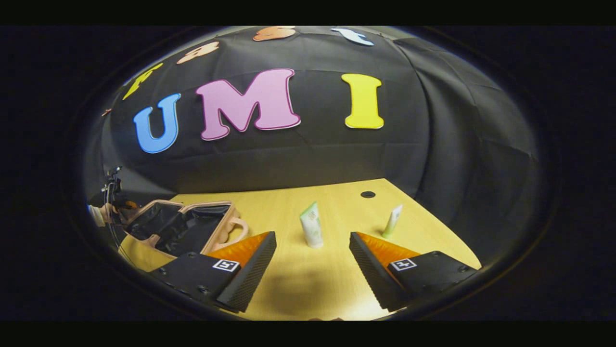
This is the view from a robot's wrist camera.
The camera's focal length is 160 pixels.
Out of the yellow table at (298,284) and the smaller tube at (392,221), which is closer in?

the yellow table

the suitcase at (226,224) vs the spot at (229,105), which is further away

the spot at (229,105)

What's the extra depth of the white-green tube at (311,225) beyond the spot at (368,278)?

21.2 centimetres

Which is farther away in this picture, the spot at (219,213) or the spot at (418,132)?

the spot at (418,132)

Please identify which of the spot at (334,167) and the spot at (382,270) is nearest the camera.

the spot at (382,270)

